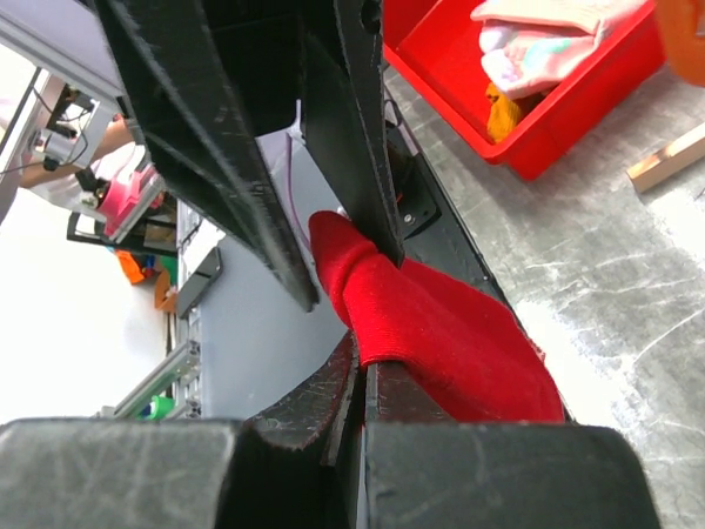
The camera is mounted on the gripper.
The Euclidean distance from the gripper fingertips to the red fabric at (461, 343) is 1.2 in.
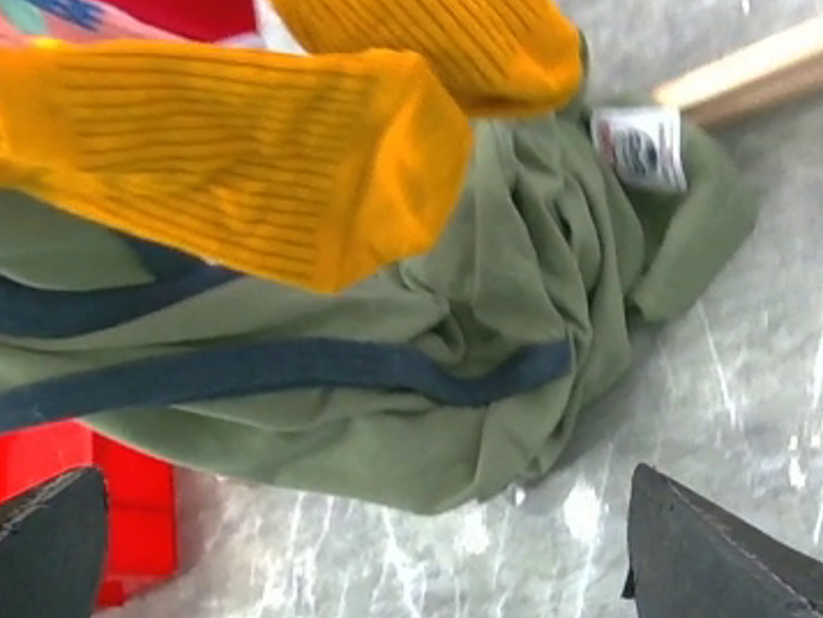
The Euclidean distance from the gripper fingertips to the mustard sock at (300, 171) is 3.9 in.
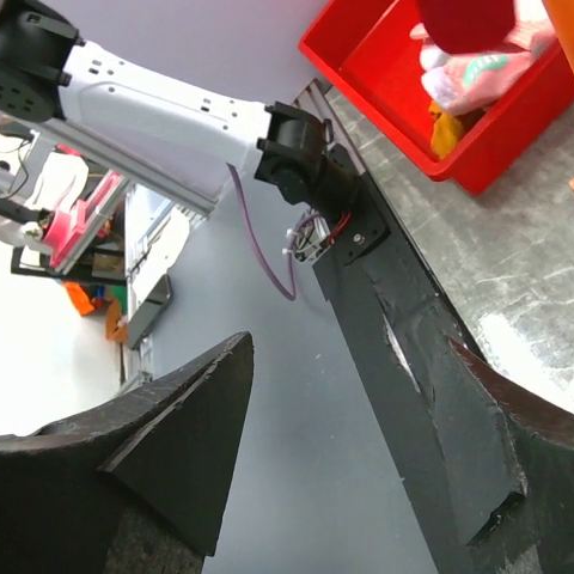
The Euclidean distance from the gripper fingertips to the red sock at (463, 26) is 13.4 in.
